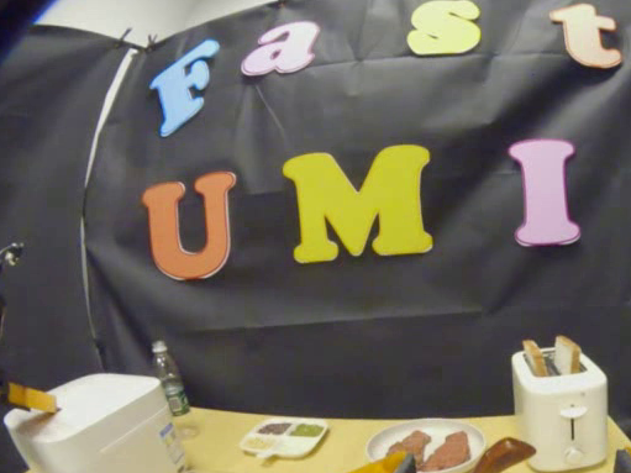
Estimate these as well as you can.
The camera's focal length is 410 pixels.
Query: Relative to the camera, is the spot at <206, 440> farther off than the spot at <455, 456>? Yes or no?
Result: yes
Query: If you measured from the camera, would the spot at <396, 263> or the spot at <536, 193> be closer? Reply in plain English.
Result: The spot at <536, 193> is closer to the camera.
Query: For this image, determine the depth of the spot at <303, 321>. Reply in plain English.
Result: Roughly 102.4 centimeters from the viewpoint.
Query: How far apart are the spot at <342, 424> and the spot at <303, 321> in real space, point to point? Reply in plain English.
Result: 33.5 centimeters
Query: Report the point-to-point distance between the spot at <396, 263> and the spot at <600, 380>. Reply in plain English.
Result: About 63.5 centimeters, straight-line.
